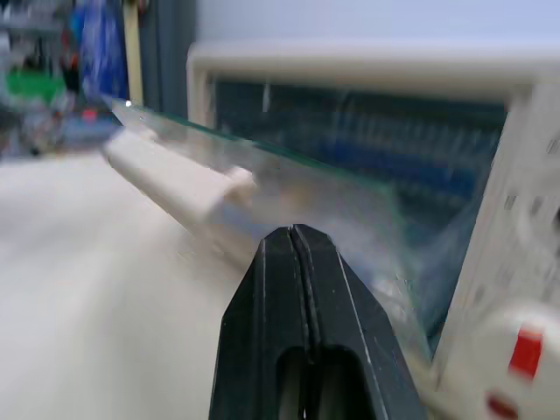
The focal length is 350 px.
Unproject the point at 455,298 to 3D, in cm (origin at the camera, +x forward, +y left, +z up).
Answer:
(16.3, -8.6, -4.3)

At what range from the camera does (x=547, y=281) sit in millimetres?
130

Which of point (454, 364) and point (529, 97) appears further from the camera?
point (454, 364)

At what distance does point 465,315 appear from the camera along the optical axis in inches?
6.27

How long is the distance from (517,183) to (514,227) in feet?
0.06

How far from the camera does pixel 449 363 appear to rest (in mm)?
170

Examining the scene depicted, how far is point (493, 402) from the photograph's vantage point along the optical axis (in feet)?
0.52

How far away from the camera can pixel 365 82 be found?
20.0cm

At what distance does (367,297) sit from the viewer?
0.07 metres

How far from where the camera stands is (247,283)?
0.234ft

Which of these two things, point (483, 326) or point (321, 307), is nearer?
point (321, 307)

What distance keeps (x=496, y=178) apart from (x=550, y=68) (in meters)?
0.04

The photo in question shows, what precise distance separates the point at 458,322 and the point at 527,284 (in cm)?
4.0

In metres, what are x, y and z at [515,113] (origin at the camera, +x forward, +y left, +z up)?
(0.128, -0.091, 0.036)

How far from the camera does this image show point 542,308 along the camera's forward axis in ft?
0.43

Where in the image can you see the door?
[262, 188]

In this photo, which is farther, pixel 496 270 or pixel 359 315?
pixel 496 270

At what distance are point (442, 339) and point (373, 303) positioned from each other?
0.13 m
